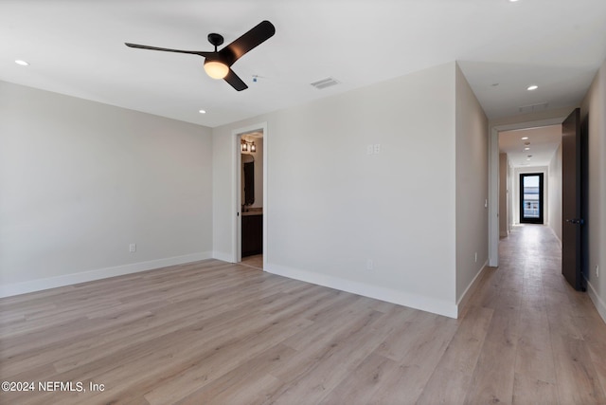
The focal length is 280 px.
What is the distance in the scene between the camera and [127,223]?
14.4 feet

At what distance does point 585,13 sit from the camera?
204cm

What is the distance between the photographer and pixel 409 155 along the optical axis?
3.06 metres

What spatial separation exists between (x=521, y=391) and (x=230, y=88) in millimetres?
3900

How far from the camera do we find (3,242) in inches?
130

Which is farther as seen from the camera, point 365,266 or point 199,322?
point 365,266

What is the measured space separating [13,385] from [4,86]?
137 inches

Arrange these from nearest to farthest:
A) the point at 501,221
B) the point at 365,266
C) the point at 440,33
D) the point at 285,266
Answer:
1. the point at 440,33
2. the point at 365,266
3. the point at 285,266
4. the point at 501,221

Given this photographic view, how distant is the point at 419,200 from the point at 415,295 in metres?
1.03

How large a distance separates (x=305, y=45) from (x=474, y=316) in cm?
310

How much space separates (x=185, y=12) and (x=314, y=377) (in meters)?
2.77

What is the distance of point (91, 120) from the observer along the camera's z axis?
4008mm

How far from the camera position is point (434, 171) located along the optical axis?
2898 millimetres

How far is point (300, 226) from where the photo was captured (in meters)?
4.09

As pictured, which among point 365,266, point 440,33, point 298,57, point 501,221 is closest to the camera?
point 440,33

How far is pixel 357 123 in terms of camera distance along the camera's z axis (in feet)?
11.4

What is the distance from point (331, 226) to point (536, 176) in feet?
46.6

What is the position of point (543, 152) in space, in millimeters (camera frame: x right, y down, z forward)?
(7599, -1583, 8711)

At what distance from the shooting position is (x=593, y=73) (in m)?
3.00

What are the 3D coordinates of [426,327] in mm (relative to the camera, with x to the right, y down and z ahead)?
(1134, 1147, 2535)

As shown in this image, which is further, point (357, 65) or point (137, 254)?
point (137, 254)

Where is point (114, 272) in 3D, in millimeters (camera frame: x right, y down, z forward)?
(-2885, 1070, 4219)
